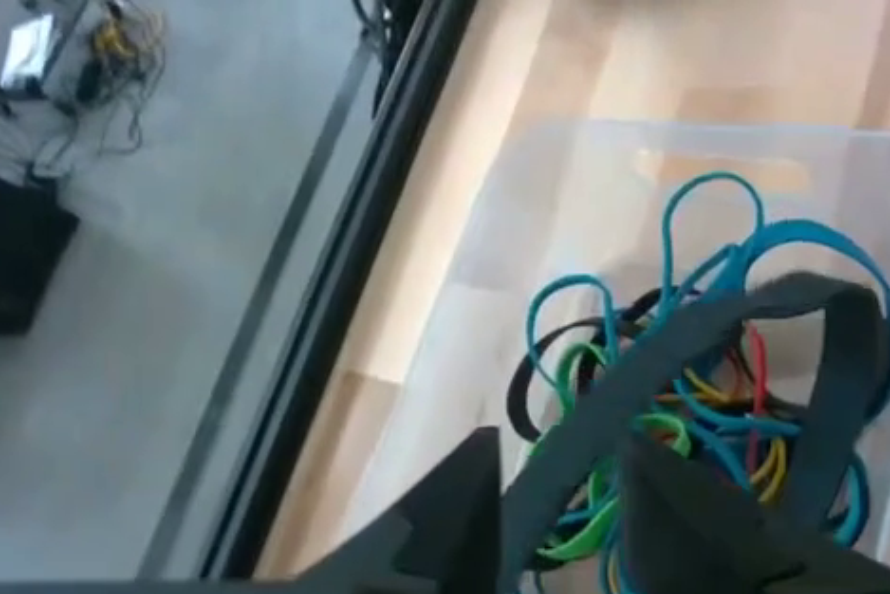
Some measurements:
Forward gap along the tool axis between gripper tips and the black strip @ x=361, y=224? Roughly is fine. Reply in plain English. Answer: The approach-axis offset between the TCP and the black strip @ x=361, y=224 is 9 inches.
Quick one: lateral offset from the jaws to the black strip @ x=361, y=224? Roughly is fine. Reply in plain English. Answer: In the left-right direction, the black strip @ x=361, y=224 is displaced from the claw by 3 inches left.
